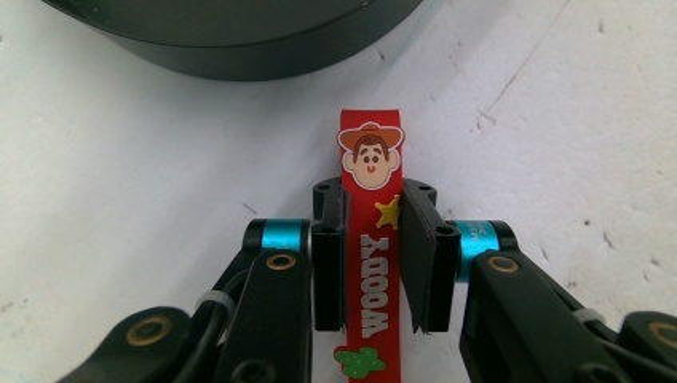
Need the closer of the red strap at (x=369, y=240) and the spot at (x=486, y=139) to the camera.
The red strap at (x=369, y=240)
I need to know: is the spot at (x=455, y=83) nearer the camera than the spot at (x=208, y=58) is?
No
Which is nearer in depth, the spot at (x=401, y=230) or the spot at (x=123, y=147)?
The spot at (x=401, y=230)
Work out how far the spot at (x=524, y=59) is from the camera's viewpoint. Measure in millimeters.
110 mm
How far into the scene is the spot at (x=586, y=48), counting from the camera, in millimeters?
110 mm
